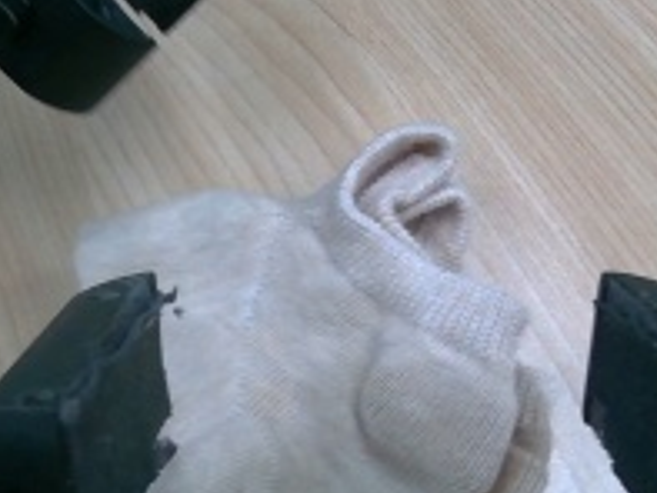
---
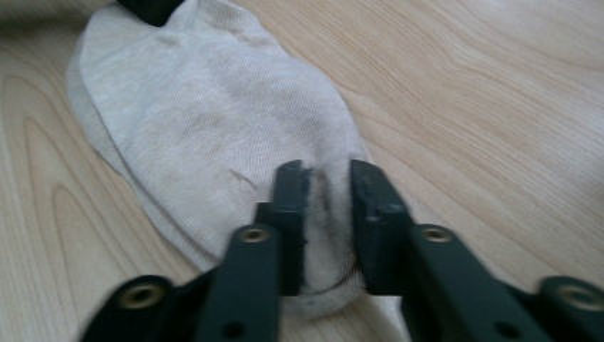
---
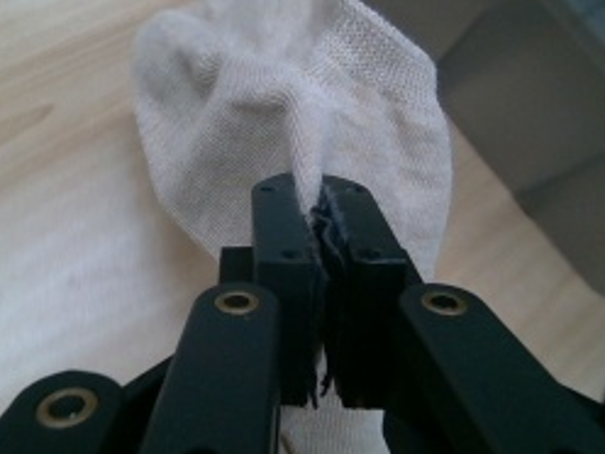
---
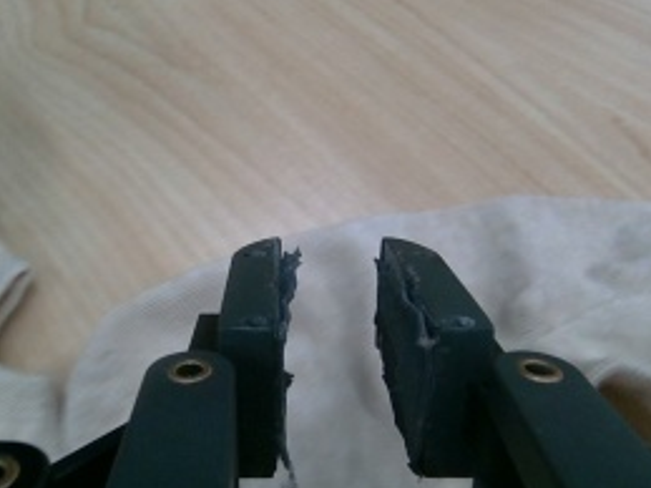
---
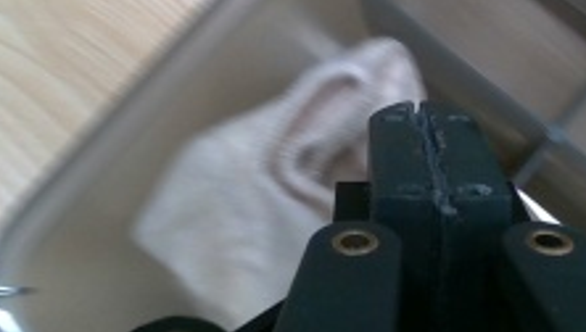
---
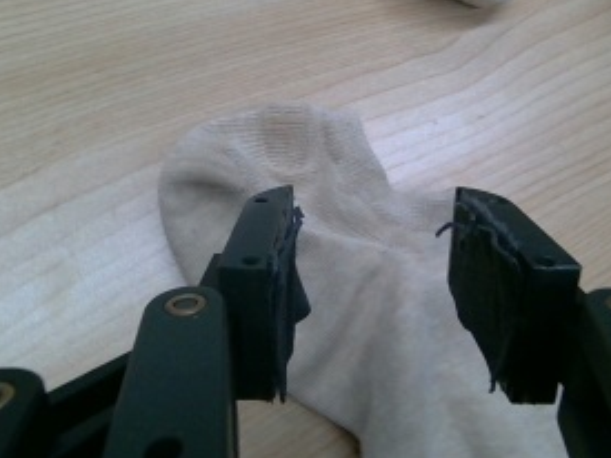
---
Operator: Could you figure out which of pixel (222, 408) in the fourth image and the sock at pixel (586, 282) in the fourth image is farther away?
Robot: Of pixel (222, 408) in the fourth image and the sock at pixel (586, 282) in the fourth image, the camera is farther from the sock at pixel (586, 282) in the fourth image.
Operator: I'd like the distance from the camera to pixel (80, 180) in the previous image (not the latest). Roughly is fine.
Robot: Pixel (80, 180) in the previous image (not the latest) lies at roughly 140mm from the camera.
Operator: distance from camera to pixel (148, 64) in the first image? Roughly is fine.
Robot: The range from the camera to pixel (148, 64) in the first image is 223mm.
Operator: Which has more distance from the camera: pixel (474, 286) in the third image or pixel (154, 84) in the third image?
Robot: Out of pixel (154, 84) in the third image and pixel (474, 286) in the third image, the one further from the camera is pixel (474, 286) in the third image.
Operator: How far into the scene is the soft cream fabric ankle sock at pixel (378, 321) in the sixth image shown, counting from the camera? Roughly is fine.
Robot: The soft cream fabric ankle sock at pixel (378, 321) in the sixth image shown appears at a camera distance of 145mm.
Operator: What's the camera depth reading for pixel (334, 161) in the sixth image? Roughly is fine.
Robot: The scene depth at pixel (334, 161) in the sixth image is 160mm.
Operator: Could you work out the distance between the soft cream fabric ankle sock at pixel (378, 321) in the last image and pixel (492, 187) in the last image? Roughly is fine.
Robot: Pixel (492, 187) in the last image lies at a distance from the soft cream fabric ankle sock at pixel (378, 321) in the last image of about 71mm.
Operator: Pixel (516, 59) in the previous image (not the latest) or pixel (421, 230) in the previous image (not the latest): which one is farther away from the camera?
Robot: Of pixel (516, 59) in the previous image (not the latest) and pixel (421, 230) in the previous image (not the latest), the camera is farther from pixel (516, 59) in the previous image (not the latest).
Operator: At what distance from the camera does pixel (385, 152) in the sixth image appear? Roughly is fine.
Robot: The scene depth at pixel (385, 152) in the sixth image is 174mm.
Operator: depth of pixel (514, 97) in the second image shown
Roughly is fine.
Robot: The picture puts pixel (514, 97) in the second image shown at a depth of 137mm.
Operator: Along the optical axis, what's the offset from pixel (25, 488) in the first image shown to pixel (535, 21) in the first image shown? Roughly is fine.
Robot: The distance from the camera to pixel (535, 21) in the first image shown exceeds that to pixel (25, 488) in the first image shown by 148mm.
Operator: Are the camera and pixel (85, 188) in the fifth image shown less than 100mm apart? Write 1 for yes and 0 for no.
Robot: 0
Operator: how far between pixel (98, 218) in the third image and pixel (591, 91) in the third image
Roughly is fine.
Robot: Between pixel (98, 218) in the third image and pixel (591, 91) in the third image, the distance is 158mm.
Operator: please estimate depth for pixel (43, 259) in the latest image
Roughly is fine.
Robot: Judging by eye, pixel (43, 259) in the latest image is 148mm from the camera.
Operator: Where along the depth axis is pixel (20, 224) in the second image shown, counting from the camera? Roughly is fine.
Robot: Pixel (20, 224) in the second image shown sits 124mm from the camera.
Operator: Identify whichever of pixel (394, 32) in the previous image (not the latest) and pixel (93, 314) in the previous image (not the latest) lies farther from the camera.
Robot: Checking pixel (394, 32) in the previous image (not the latest) against pixel (93, 314) in the previous image (not the latest), the farther from the camera turns out to be pixel (394, 32) in the previous image (not the latest).
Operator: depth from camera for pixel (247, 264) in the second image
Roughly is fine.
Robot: The scene depth at pixel (247, 264) in the second image is 61mm.
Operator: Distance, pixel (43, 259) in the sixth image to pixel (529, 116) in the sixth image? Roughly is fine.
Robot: The estimated distance from pixel (529, 116) in the sixth image to pixel (43, 259) in the sixth image is 181mm.
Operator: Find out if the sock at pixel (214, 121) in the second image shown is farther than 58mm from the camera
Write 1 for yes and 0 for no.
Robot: 1
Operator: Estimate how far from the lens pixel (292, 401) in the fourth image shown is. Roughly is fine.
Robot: Pixel (292, 401) in the fourth image shown sits 144mm from the camera.
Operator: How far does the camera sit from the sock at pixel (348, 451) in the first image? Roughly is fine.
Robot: The scene depth at the sock at pixel (348, 451) in the first image is 118mm.
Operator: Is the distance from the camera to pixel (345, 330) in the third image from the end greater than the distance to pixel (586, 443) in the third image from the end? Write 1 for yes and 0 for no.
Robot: 1
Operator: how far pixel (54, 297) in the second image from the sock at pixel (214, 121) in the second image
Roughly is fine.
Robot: The estimated distance from the sock at pixel (214, 121) in the second image to pixel (54, 297) in the second image is 84mm.
